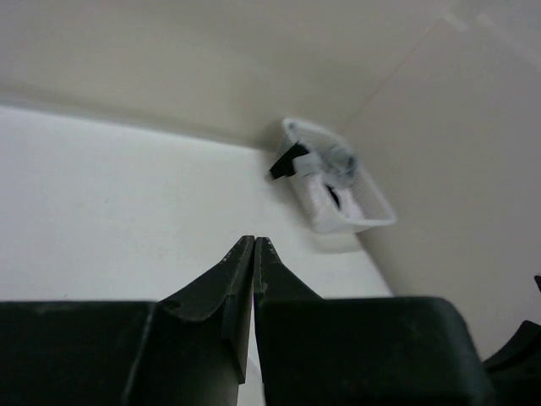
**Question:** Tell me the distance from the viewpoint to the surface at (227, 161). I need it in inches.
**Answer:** 31.6in

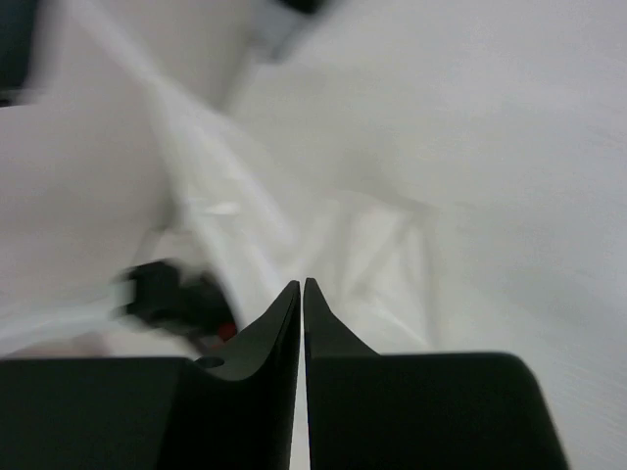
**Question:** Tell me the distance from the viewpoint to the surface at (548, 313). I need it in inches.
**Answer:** 12.9in

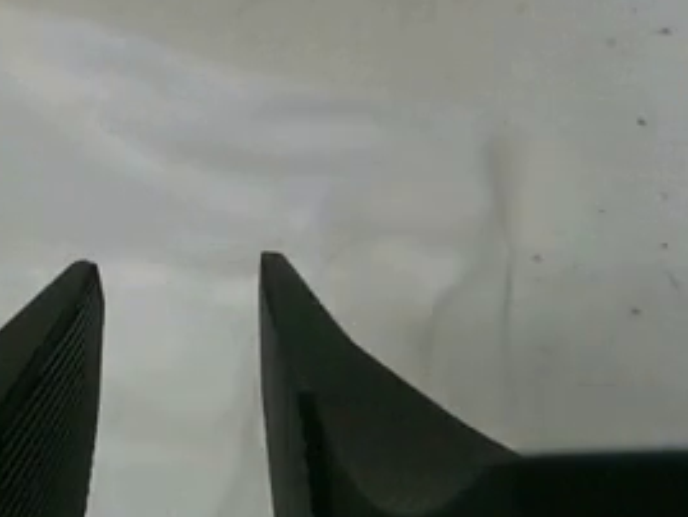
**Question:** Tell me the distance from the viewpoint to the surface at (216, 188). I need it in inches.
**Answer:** 12.5in

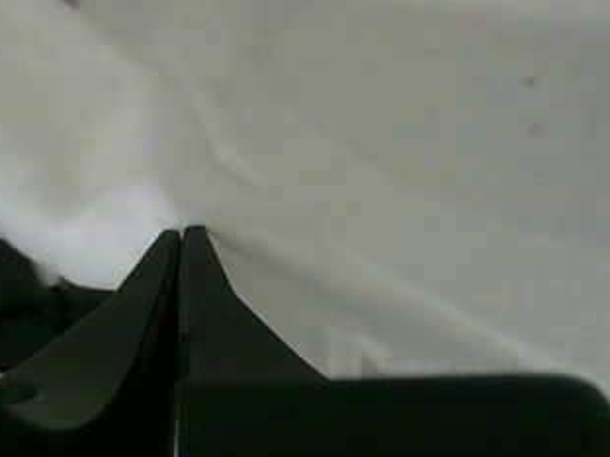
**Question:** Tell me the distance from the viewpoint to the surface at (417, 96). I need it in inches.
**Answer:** 17.8in

